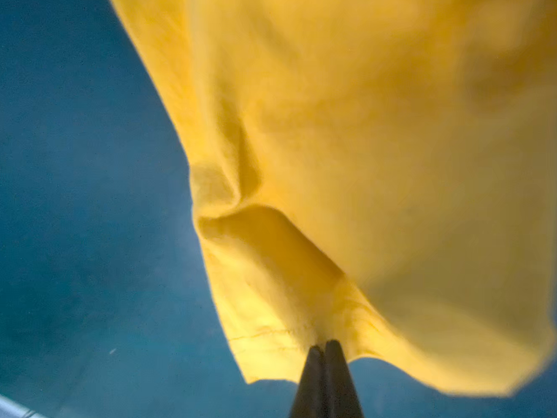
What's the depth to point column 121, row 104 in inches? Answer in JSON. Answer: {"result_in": 5.2}
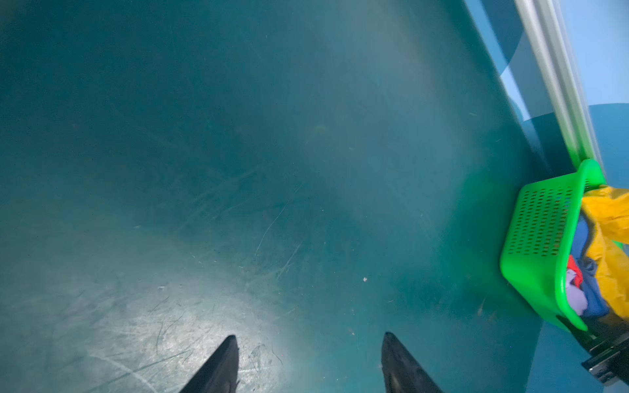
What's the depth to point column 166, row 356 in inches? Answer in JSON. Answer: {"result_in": 6.8}
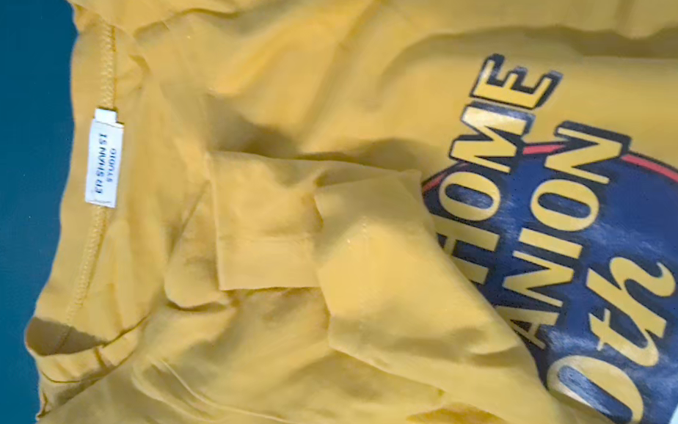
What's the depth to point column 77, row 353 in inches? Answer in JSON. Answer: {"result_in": 10.2}
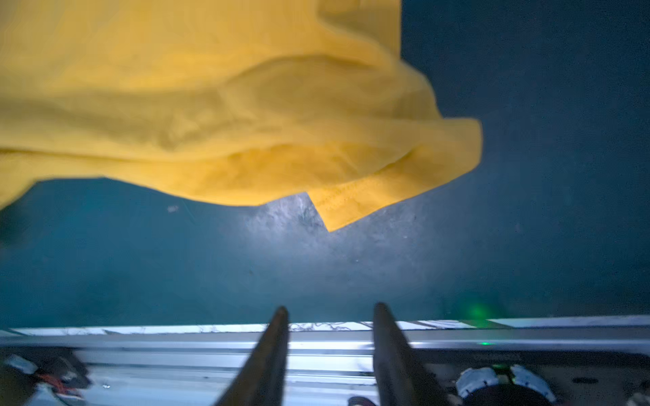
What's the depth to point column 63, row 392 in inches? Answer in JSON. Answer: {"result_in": 12.8}
